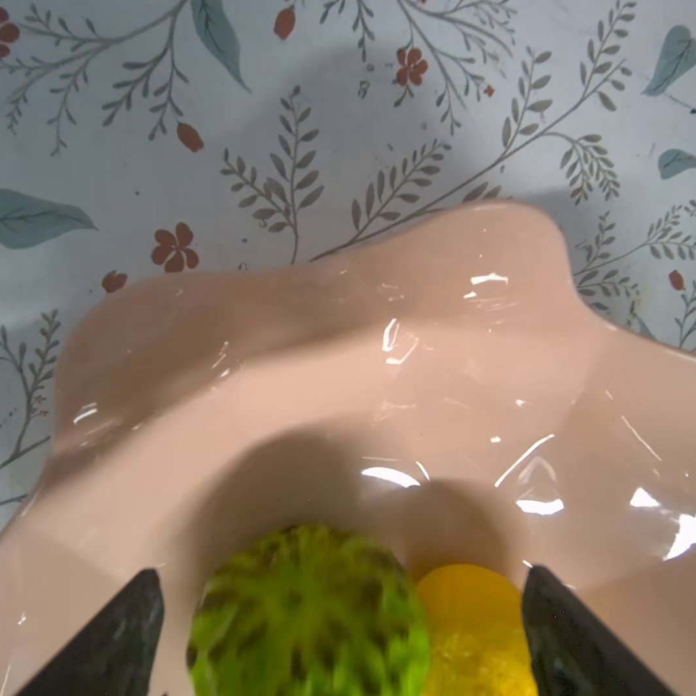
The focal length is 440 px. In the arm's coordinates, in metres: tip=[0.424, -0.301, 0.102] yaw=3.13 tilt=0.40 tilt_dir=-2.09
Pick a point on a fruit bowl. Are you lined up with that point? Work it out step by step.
Fruit bowl: pixel (402, 392)
Where the gripper would land: (293, 452)
Offset right in the picture ≈ 0.037 m
Offset up in the picture ≈ 0.026 m
Picture right, in the arm's axes = (cos(yaw), sin(yaw)) = (cos(3.13), sin(3.13)) = (-1.000, 0.012)
Picture up, in the arm's axes = (-sin(yaw), cos(yaw)) = (-0.012, -1.000)
Move = offset right · picture right + offset up · picture up = 0.037 · (-1.000, 0.012) + 0.026 · (-0.012, -1.000) = (-0.037, -0.026) m
New position = tip + move = (0.424, -0.301) + (-0.037, -0.026) = (0.387, -0.327) m
Distance to move = √((-0.037)² + (-0.026)²) = 0.045 m
Lined up (within 0.02 m)? 0.045 ≥ 0.02, so no
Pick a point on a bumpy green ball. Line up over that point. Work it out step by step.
Bumpy green ball: pixel (311, 639)
Where the gripper would land: (293, 452)
Offset right in the picture ≈ -0.003 m
Offset up in the picture ≈ -0.027 m
Picture right, in the arm's axes = (cos(yaw), sin(yaw)) = (cos(3.13), sin(3.13)) = (-1.000, 0.012)
Picture up, in the arm's axes = (-sin(yaw), cos(yaw)) = (-0.012, -1.000)
Move = offset right · picture right + offset up · picture up = -0.003 · (-1.000, 0.012) + (-0.027) · (-0.012, -1.000) = (0.003, 0.027) m
New position = tip + move = (0.424, -0.301) + (0.003, 0.027) = (0.427, -0.274) m
Distance to move = √(0.003² + 0.027²) = 0.027 m
Already lined up (within 0.02 m)? 0.027 ≥ 0.02, so no
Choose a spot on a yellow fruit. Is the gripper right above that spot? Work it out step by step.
Yellow fruit: pixel (480, 695)
Where the gripper would land: (293, 452)
Offset right in the picture ≈ 0.052 m
Offset up in the picture ≈ -0.058 m
Picture right, in the arm's axes = (cos(yaw), sin(yaw)) = (cos(3.13), sin(3.13)) = (-1.000, 0.012)
Picture up, in the arm's axes = (-sin(yaw), cos(yaw)) = (-0.012, -1.000)
Move = offset right · picture right + offset up · picture up = 0.052 · (-1.000, 0.012) + (-0.058) · (-0.012, -1.000) = (-0.051, 0.059) m
New position = tip + move = (0.424, -0.301) + (-0.051, 0.059) = (0.373, -0.242) m
Distance to move = √((-0.051)² + 0.059²) = 0.078 m
Lined up (within 0.02 m)? 0.078 ≥ 0.02, so no
